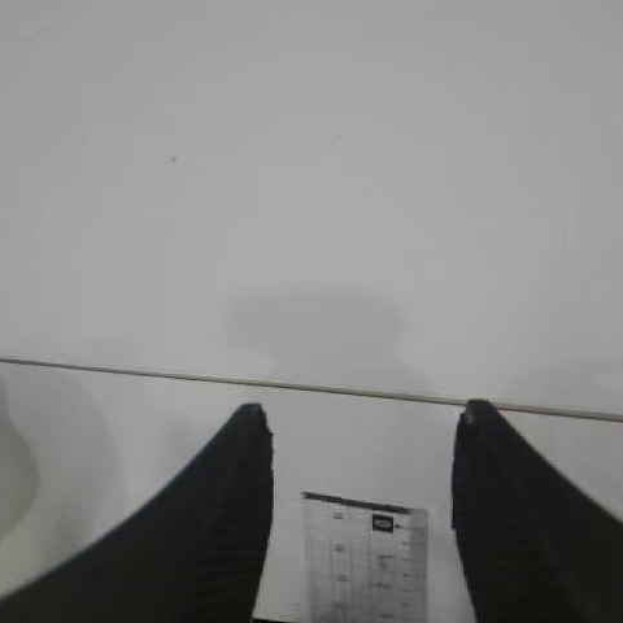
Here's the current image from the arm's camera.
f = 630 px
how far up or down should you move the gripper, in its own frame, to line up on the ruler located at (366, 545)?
down 1.7 inches
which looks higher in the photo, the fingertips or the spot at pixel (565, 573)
the fingertips
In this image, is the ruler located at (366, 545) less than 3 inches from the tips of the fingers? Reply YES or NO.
YES
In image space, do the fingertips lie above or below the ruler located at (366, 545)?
above
